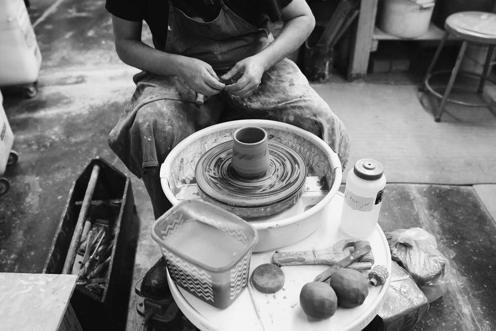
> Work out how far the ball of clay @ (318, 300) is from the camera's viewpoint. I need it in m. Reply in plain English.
The photo places the ball of clay @ (318, 300) at a depth of 1.19 m.
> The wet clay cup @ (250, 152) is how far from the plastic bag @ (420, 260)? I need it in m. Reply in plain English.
The direct distance between the plastic bag @ (420, 260) and the wet clay cup @ (250, 152) works out to 0.60 m.
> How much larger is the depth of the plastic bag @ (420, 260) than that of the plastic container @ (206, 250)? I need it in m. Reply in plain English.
The depth gap between the plastic container @ (206, 250) and the farther plastic bag @ (420, 260) is 0.34 m.
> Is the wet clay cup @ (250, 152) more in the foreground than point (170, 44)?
Yes.
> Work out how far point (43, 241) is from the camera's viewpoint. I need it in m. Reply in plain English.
Looking through the camera, point (43, 241) is about 1.92 m away.
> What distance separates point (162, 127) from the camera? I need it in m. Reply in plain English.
The distance between the lens and point (162, 127) is 1.50 m.
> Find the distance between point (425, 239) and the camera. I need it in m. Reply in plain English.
Seen from the camera, point (425, 239) lies at a depth of 1.67 m.
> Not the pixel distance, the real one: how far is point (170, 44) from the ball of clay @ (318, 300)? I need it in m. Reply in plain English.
The Euclidean distance from point (170, 44) to the ball of clay @ (318, 300) measures 0.81 m.
